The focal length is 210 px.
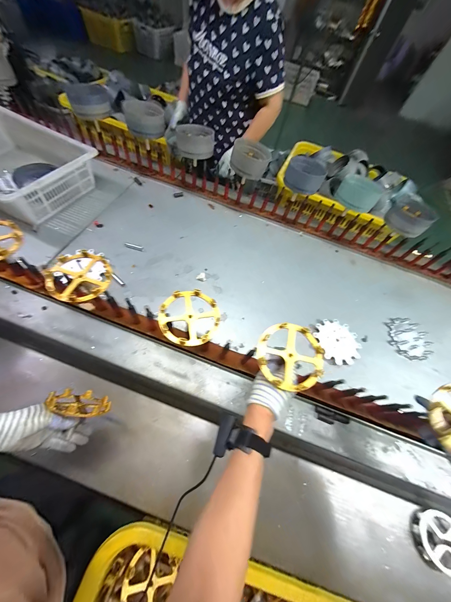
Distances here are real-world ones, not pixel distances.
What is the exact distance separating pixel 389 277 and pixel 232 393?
76.5cm

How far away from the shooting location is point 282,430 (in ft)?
1.760

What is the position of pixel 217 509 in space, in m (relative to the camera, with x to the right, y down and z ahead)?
(-0.011, 0.285, 0.294)

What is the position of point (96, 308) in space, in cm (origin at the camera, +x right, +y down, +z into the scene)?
(-36.3, 2.2, 60.1)

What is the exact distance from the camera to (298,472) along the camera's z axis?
0.638 metres

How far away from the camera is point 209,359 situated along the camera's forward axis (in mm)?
584

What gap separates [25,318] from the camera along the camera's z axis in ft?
1.902

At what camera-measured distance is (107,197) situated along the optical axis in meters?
0.865

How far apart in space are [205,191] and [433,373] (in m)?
1.056

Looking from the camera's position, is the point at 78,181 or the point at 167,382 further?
the point at 78,181

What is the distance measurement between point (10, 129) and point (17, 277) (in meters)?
0.741

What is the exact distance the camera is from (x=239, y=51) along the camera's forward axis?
78.9 cm

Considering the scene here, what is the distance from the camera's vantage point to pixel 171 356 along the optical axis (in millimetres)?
587

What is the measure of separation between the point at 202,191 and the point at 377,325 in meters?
0.867

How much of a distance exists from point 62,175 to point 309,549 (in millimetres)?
1324

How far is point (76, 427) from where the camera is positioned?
1.531 ft

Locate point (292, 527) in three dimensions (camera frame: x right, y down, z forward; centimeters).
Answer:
(18.2, 61.2, 58.1)

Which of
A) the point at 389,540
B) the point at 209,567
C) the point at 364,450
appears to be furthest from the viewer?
the point at 389,540

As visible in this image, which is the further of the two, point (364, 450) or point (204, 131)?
point (204, 131)

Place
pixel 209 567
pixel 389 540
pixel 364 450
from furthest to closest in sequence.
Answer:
pixel 389 540 > pixel 364 450 > pixel 209 567

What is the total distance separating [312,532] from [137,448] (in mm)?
525

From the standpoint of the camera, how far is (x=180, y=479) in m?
0.587

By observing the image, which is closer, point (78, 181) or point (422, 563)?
point (422, 563)
